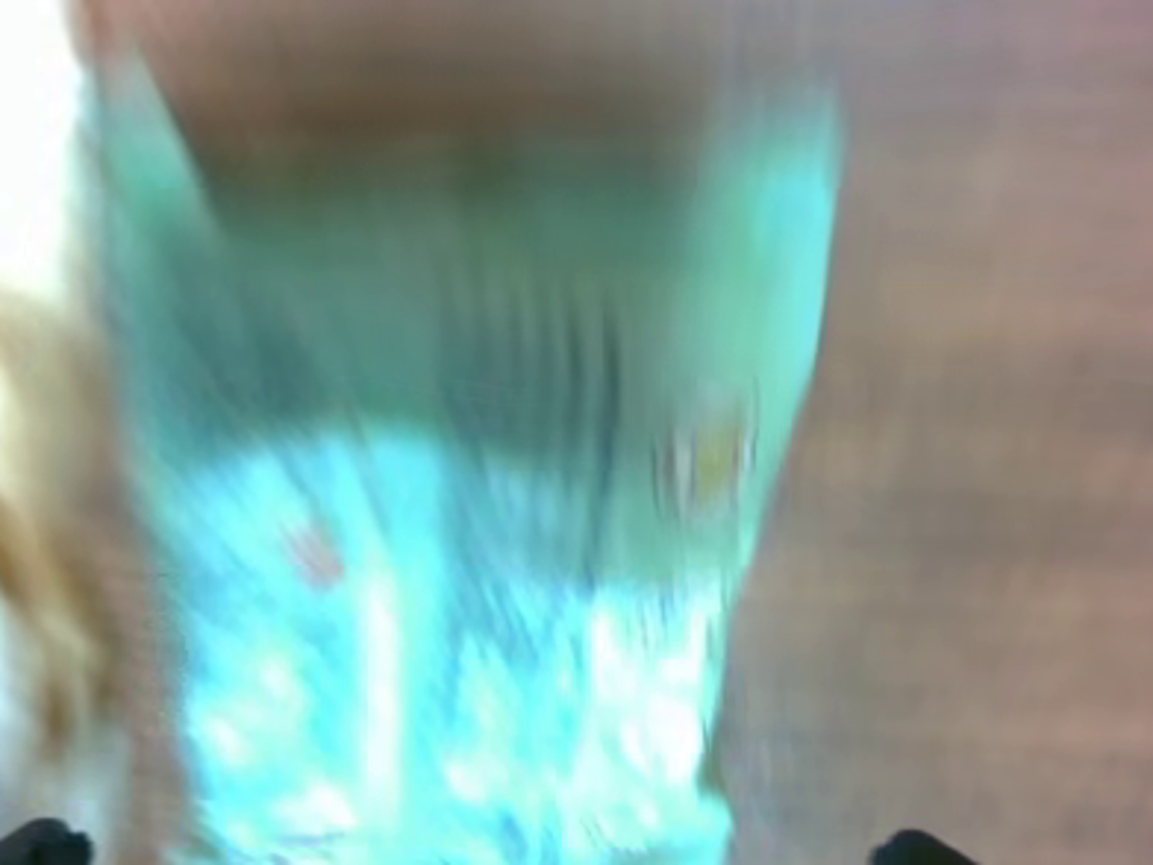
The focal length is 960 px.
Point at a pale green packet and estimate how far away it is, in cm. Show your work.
Position in the image: (466, 348)
Edges: (149, 523), (748, 557)
Span in the image = √((748 - 149)² + (557 - 523)²) = 600 px
True span ≈ 8.4 cm
Depth = focal length · true span / span in the image = 960 · 8.4 / 600 = 13.4 cm
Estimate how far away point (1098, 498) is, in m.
0.125
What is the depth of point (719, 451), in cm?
12.6
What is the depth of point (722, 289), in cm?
11.8
